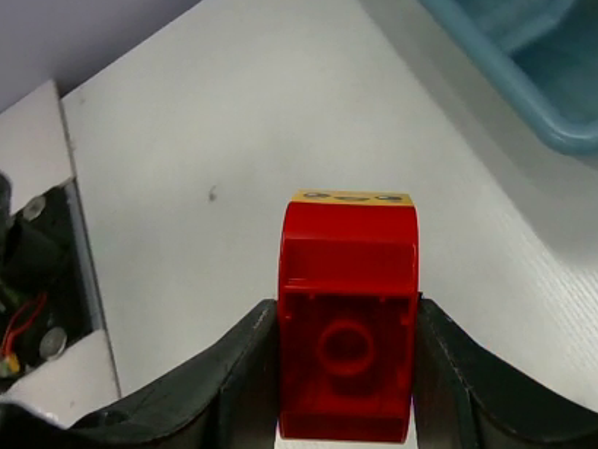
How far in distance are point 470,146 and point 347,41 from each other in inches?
7.40

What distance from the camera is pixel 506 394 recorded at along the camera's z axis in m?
0.080

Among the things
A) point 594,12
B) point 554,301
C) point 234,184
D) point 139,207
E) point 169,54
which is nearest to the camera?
point 554,301

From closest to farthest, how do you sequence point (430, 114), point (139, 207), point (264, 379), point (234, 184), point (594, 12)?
1. point (264, 379)
2. point (594, 12)
3. point (430, 114)
4. point (234, 184)
5. point (139, 207)

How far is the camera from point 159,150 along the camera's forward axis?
61.4 cm

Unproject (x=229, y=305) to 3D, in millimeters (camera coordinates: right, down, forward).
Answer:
(-57, 67, 485)

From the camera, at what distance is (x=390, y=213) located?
0.138 metres

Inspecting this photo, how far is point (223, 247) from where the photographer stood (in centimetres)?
51.6

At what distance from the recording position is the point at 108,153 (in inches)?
25.54

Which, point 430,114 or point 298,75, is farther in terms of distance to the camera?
point 298,75

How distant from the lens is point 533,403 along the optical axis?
0.076 meters

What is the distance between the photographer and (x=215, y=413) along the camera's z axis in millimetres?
78

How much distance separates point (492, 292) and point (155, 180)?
358 mm

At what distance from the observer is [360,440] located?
14.0cm

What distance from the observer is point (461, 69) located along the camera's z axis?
0.493 m

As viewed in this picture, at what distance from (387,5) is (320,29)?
0.239 feet

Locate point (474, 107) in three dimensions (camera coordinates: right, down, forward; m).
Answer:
(0.146, -0.098, 0.468)

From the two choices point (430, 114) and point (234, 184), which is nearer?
point (430, 114)

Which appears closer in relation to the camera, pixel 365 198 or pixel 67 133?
pixel 365 198

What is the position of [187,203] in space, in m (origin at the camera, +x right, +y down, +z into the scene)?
(-0.106, -0.020, 0.561)

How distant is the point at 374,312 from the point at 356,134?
39.3 cm

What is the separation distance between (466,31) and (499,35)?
0.109 metres

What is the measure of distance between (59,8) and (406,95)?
441 mm
